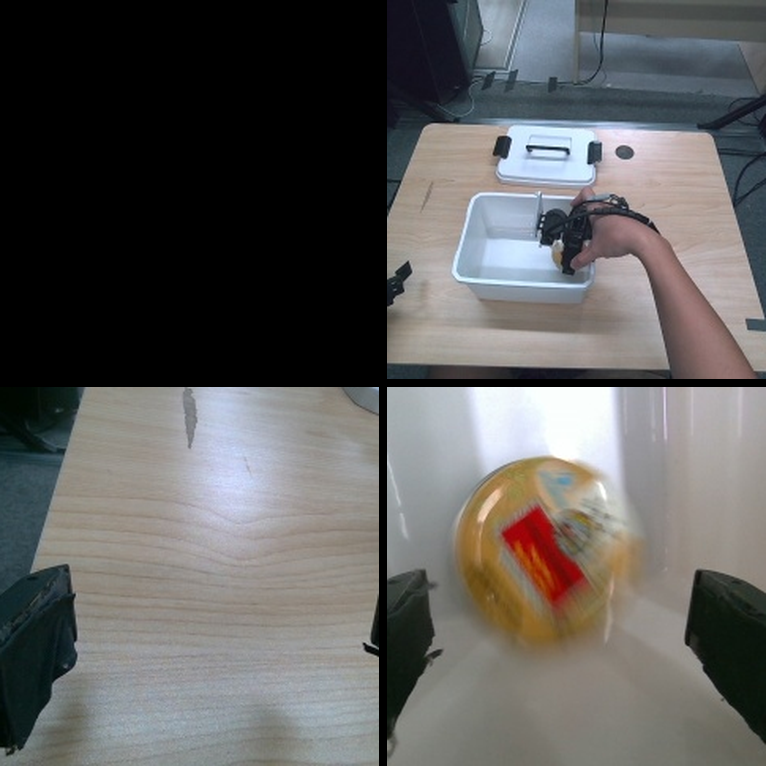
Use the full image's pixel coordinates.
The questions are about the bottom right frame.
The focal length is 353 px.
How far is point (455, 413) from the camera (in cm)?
14.8
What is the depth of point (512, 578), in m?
0.159
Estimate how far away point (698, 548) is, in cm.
17.8
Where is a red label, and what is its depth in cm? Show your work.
Pixel: (545, 551)
Edge pixels: (525, 571), (557, 548)
Apparent size = sqrt((557 - 525)^2 + (571 - 548)^2) = 39 px
True size ≈ 1.8 cm
Distance = focal length * true size / apparent size = 353 * 1.8 / 39 = 16.3 cm
